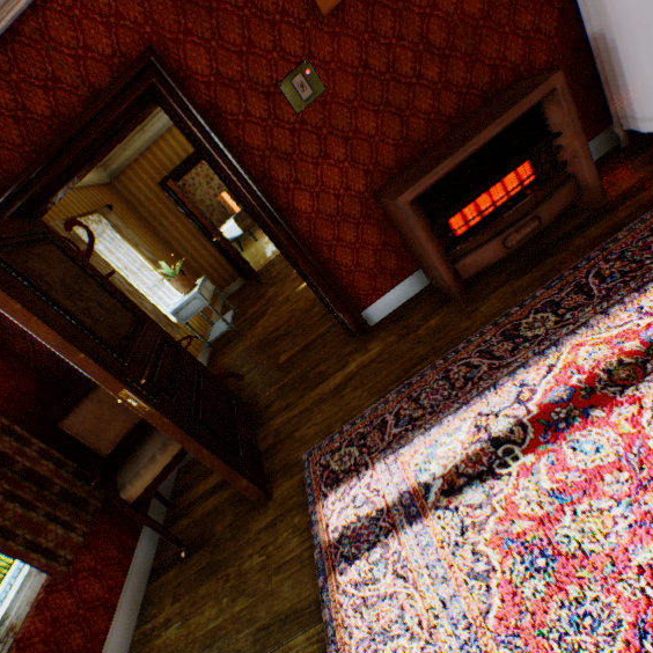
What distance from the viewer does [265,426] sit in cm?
313

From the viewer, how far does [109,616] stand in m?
2.25

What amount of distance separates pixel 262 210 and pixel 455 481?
7.01 feet

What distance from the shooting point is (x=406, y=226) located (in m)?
2.53

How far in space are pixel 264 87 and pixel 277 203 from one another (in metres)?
0.72

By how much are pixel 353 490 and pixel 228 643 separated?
97 centimetres

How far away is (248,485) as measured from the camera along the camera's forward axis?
236cm

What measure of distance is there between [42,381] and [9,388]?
27cm

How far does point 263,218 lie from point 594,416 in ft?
7.52

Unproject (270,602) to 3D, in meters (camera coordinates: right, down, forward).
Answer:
(-0.29, 1.41, 1.86)

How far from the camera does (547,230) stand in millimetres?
2663

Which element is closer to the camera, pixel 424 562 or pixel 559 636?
pixel 559 636

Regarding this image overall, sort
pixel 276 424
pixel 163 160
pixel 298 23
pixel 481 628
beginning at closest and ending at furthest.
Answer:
1. pixel 481 628
2. pixel 298 23
3. pixel 276 424
4. pixel 163 160

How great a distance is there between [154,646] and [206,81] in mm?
3448

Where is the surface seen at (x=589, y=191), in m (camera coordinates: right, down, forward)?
(1.79, -0.92, 2.56)

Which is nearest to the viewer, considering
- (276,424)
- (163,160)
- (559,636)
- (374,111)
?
(559,636)

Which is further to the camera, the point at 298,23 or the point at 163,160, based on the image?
the point at 163,160

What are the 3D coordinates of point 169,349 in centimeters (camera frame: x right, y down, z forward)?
(-123, 18, 287)

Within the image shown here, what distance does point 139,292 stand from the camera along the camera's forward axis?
4.88 metres

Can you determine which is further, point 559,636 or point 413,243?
point 413,243

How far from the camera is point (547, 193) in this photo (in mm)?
2545

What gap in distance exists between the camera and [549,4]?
252 cm

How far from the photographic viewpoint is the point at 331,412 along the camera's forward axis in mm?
2706
